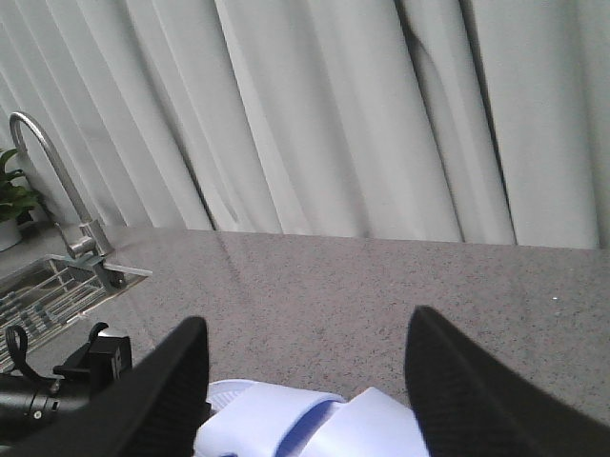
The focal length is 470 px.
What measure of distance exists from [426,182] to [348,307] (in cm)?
21.1

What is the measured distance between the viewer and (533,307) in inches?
19.82

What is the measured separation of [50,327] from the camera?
3.209 feet

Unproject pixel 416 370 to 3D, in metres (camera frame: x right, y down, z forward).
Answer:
(0.025, 0.035, 0.107)

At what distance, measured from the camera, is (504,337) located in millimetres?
475

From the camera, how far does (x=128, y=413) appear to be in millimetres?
73

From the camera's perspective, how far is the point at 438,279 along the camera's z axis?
1.991 feet

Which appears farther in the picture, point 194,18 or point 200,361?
point 194,18

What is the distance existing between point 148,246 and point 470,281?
31.14 inches

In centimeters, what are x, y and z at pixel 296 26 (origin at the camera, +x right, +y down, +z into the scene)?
(-1.7, -28.5, 69.5)

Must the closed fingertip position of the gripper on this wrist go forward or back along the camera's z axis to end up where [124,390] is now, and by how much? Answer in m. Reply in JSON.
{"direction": "back", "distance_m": 0.037}

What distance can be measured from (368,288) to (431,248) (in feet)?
0.389

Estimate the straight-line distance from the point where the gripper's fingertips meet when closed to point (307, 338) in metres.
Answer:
0.477

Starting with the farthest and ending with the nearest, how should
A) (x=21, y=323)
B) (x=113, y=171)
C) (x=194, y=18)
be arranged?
(x=113, y=171), (x=21, y=323), (x=194, y=18)

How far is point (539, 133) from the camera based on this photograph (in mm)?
541

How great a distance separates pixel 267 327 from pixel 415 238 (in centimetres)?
27.0

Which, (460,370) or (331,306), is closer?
(460,370)

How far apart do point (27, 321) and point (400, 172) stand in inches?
32.94

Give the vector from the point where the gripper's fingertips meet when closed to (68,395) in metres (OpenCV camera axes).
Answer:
(-0.195, 0.111, 0.262)

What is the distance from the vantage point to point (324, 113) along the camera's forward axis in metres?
0.743

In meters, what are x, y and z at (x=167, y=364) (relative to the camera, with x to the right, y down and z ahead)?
(-0.026, 0.027, 0.088)

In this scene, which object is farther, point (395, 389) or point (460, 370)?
point (395, 389)

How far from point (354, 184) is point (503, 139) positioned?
0.894 feet

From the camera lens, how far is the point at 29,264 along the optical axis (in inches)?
51.39

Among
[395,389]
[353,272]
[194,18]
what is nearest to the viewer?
[395,389]

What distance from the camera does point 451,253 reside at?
2.146ft

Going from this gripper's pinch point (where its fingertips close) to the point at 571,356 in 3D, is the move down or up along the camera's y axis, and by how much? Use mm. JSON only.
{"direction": "down", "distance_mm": 93}
